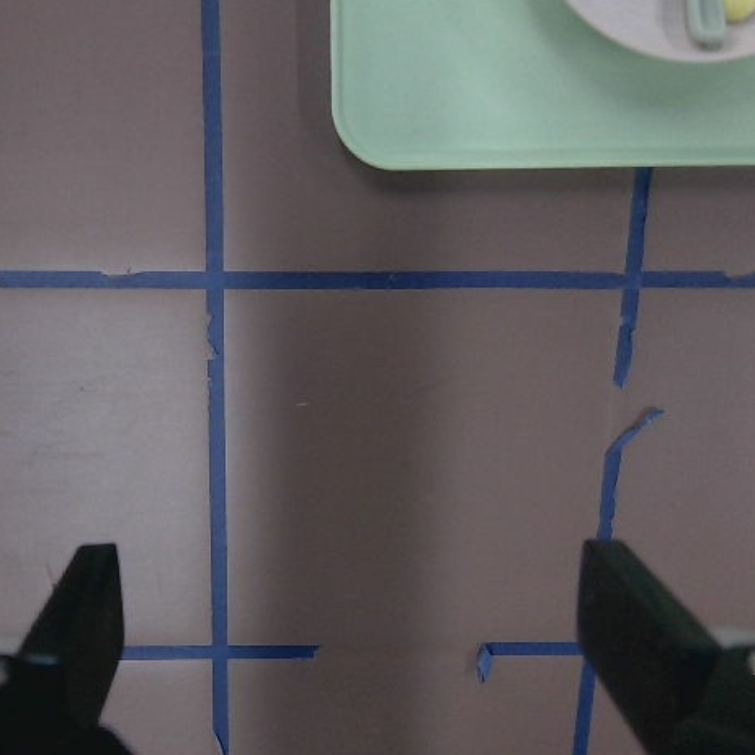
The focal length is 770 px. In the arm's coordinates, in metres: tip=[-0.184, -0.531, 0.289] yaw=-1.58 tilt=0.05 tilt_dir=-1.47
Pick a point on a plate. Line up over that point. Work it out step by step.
Plate: at (644, 20)
Where the gripper would land: (300, 345)
Error right in the picture ≈ 0.182 m
Error up in the picture ≈ 0.171 m
Picture right, in the arm's axes = (cos(yaw), sin(yaw)) = (cos(-1.58), sin(-1.58)) = (-0.009, -1.000)
Picture up, in the arm's axes = (-sin(yaw), cos(yaw)) = (1.000, -0.009)
Move = error right · picture right + error up · picture up = 0.182 · (-0.009, -1.000) + 0.171 · (1.000, -0.009) = (0.169, -0.184) m
New position = tip + move = (-0.184, -0.531) + (0.169, -0.184) = (-0.015, -0.715) m
Length of the move = √(0.169² + (-0.184)²) = 0.250 m
Lined up before moving (within 0.02 m)? 0.250 ≥ 0.02, so no
